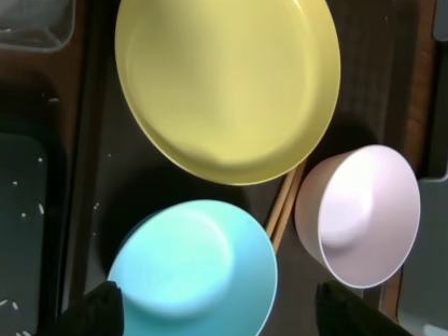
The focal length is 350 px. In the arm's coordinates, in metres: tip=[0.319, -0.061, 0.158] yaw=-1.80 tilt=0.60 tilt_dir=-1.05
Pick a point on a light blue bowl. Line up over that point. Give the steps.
Light blue bowl: pixel (191, 271)
Spot straight below the gripper: (109, 210)
Gap right in the image ≈ 0.060 m
Gap up in the image ≈ -0.050 m
Image right, in the arm's axes = (cos(yaw), sin(yaw)) = (cos(-1.80), sin(-1.80)) = (-0.227, -0.974)
Image up, in the arm's axes = (-sin(yaw), cos(yaw)) = (0.974, -0.227)
Move = gap right · image right + gap up · image up = 0.060 · (-0.227, -0.974) + (-0.050) · (0.974, -0.227) = (-0.062, -0.047) m
Goal = tip + move = (0.319, -0.061) + (-0.062, -0.047) = (0.257, -0.108) m
Distance to move = √((-0.062)² + (-0.047)²) = 0.078 m
Already lined up (within 0.02 m)? 0.078 ≥ 0.02, so no
